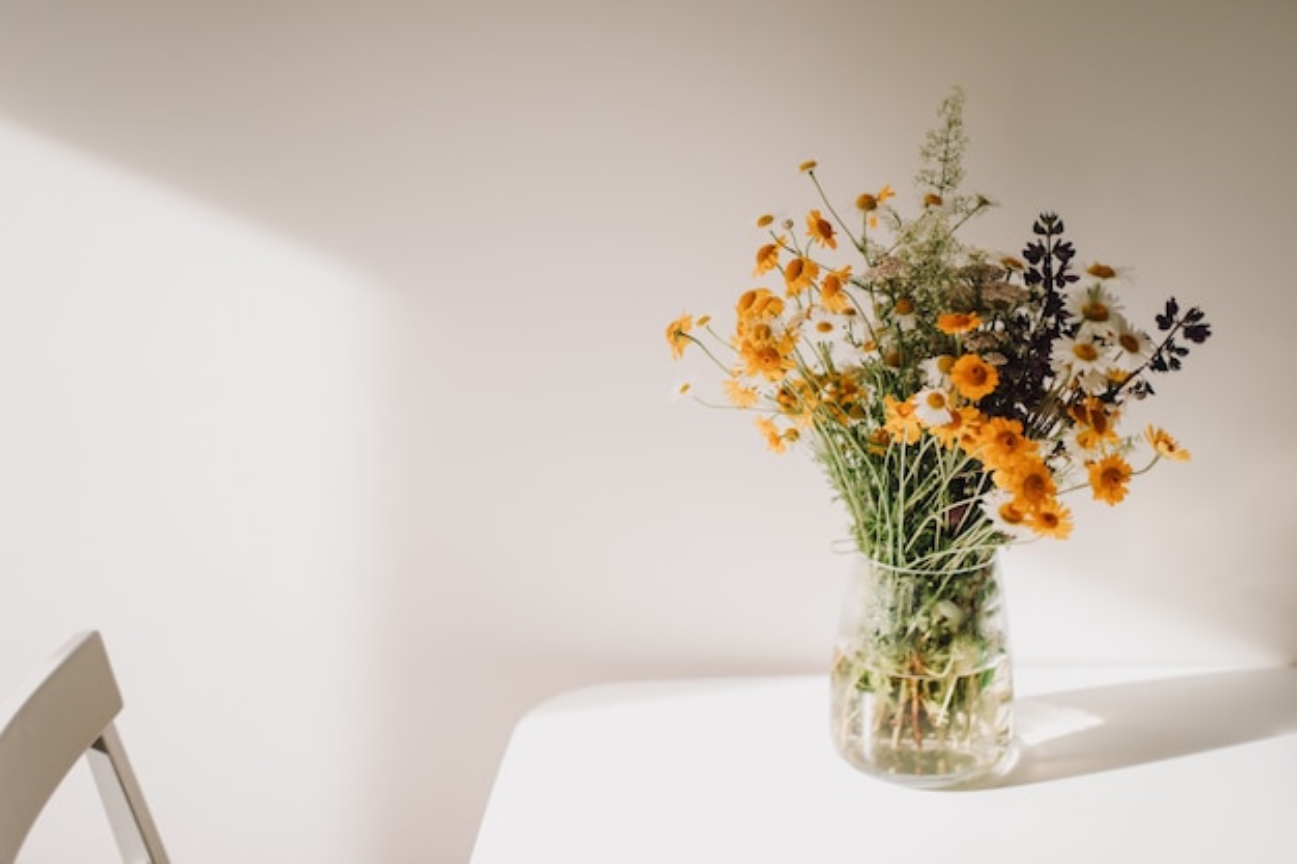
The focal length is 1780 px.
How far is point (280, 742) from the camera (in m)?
1.54
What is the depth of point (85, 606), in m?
1.50
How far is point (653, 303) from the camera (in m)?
1.47
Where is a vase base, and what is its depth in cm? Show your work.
Position in the image: (935, 767)
Endpoints: (842, 755), (1012, 769)
Span in the image = √((1012 − 842)² + (769 − 755)²) = 171 px
Actual span ≈ 12.4 cm
Depth = focal length × actual span ÷ span in the image = 1780 × 12.4 ÷ 171 = 129.1 cm
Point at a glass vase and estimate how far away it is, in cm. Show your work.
Position in the image: (923, 674)
Endpoints: (920, 570), (925, 786)
Span in the image = √((925 − 920)² + (786 − 570)²) = 216 px
Actual span ≈ 15.5 cm
Depth = focal length × actual span ÷ span in the image = 1780 × 15.5 ÷ 216 = 127.7 cm
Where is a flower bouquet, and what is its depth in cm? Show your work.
Position in the image: (941, 432)
Endpoints: (941, 108), (947, 780)
Span in the image = √((947 − 941)² + (780 − 108)²) = 672 px
Actual span ≈ 47.2 cm
Depth = focal length × actual span ÷ span in the image = 1780 × 47.2 ÷ 672 = 125.0 cm
